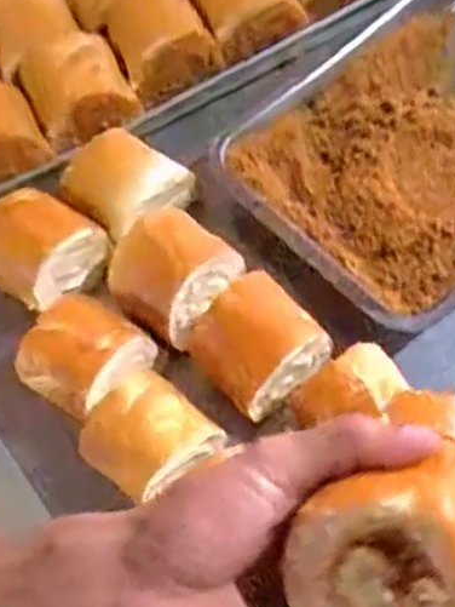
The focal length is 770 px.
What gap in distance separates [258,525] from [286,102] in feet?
1.659

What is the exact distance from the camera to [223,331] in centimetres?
57.2

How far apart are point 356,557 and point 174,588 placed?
6.4 centimetres

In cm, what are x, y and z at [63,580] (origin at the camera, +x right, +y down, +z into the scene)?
(-5.8, 9.7, 26.5)

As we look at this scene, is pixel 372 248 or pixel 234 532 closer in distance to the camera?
pixel 234 532

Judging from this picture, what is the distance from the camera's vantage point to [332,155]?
2.185ft

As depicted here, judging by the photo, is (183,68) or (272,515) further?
(183,68)

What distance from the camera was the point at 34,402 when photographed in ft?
2.254

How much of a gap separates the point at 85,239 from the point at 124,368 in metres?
0.127

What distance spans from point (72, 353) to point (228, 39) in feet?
1.118

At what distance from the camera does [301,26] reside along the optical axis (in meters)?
0.749

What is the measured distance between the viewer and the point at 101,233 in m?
0.652

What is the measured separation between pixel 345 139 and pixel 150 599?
0.496 metres

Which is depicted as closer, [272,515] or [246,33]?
[272,515]

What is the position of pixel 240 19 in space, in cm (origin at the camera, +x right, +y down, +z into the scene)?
(1.4, -25.2, 74.1)

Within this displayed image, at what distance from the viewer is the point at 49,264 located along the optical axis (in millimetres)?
629

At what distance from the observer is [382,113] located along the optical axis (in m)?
0.674

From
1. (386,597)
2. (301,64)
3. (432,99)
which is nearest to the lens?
(386,597)

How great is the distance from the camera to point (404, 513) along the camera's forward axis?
0.778ft

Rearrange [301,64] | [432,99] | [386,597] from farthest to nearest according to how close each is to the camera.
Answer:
[301,64] → [432,99] → [386,597]

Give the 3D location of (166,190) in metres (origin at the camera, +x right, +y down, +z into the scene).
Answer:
(-0.049, -0.091, 0.664)

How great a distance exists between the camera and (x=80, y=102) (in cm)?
68.9

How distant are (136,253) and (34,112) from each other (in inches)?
6.56
